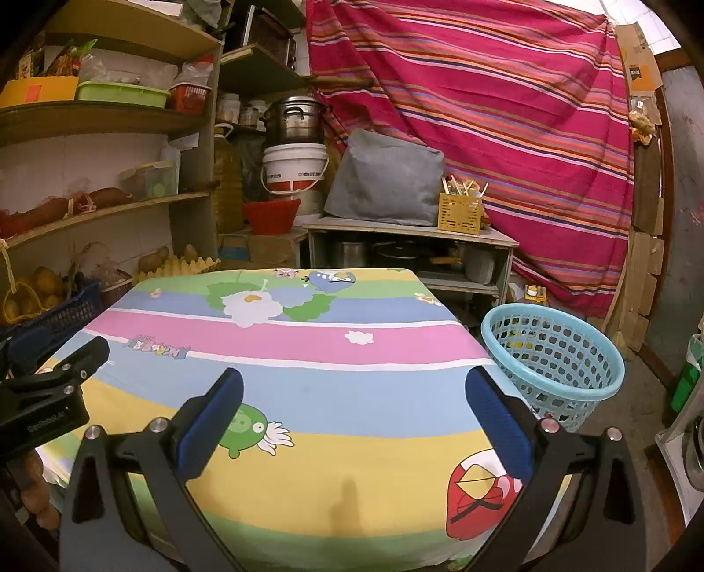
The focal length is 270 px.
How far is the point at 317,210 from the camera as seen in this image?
120.1cm

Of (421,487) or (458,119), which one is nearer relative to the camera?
(421,487)

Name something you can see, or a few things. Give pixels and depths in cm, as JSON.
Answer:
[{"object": "blue basket", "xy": [555, 352], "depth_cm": 40.1}]

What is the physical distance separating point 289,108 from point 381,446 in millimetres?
1221

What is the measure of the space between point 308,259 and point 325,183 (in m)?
0.40

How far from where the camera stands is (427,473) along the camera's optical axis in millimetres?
173

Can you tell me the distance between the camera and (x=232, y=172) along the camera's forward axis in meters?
1.02

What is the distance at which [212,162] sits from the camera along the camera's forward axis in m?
0.84

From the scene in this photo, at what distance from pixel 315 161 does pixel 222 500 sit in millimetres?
1201

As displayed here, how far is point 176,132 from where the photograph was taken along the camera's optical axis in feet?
2.58

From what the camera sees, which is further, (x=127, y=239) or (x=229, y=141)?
(x=229, y=141)

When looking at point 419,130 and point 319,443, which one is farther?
point 419,130

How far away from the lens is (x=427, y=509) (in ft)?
0.46

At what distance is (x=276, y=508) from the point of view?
142 mm

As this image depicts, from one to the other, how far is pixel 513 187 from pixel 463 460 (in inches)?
49.08

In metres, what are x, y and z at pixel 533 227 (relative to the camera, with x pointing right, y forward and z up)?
(0.872, 1.081, 0.298)

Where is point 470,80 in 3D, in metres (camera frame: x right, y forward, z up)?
(0.554, 0.912, 0.986)

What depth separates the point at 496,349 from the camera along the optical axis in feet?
0.97
